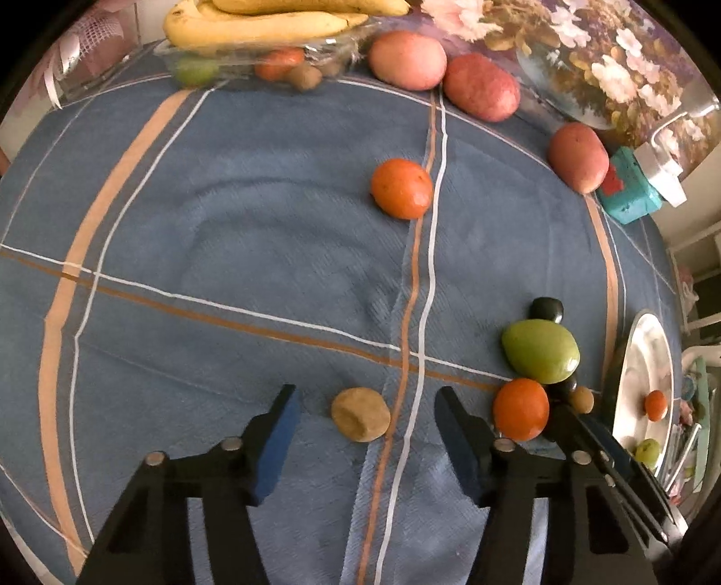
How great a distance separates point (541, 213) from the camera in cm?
18.9

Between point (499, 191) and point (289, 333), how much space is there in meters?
0.185

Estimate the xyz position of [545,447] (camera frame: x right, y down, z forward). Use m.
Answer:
(0.130, 0.095, 0.151)

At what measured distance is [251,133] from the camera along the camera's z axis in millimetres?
150

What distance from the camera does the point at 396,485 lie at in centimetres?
12.6

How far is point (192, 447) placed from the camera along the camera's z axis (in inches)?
4.24

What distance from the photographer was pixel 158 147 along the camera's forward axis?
0.134 meters

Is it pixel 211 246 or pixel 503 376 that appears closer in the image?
pixel 211 246

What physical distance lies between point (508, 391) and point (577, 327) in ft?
0.352

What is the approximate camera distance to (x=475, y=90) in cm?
17.6

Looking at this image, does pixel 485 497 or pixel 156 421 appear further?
pixel 156 421

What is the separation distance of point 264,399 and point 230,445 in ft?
0.173

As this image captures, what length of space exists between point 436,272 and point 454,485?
126 mm

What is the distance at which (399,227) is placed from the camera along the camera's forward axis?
15.8 centimetres

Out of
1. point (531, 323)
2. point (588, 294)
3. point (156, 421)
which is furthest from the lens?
point (588, 294)

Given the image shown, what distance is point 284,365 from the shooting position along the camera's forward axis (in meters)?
0.128

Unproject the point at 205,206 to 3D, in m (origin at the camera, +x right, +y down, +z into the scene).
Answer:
(-0.094, -0.064, 0.134)
